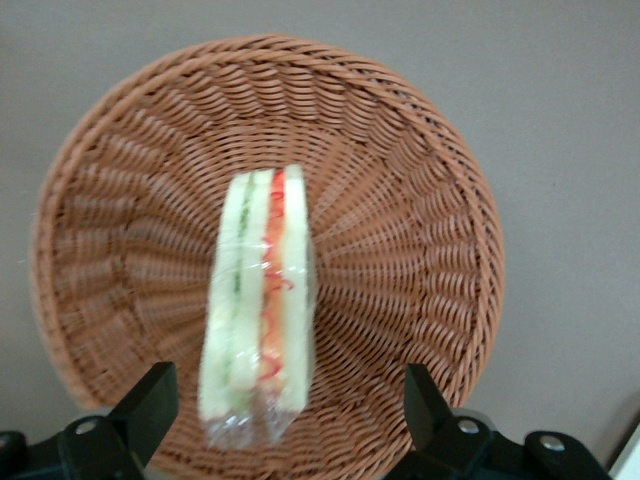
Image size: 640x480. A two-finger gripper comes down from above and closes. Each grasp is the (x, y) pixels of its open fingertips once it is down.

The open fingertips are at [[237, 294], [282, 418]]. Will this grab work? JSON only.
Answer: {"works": false, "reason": "slips"}

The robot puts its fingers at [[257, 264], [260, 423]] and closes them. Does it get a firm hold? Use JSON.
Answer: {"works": false, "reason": "slips"}

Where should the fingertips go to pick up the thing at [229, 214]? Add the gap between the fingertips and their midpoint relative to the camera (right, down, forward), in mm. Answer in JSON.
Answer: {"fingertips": [[180, 367], [339, 325]], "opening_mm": 83, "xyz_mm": [-32, 50, 193]}

